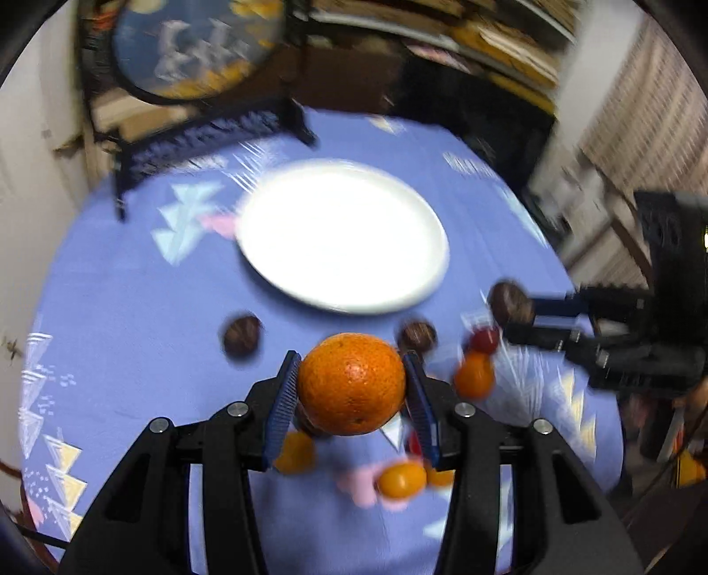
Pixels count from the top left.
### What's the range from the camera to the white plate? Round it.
about 13 inches

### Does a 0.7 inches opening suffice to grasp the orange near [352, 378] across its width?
no

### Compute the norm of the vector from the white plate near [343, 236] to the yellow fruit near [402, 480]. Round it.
about 11 inches

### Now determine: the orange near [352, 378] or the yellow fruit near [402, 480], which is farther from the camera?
the yellow fruit

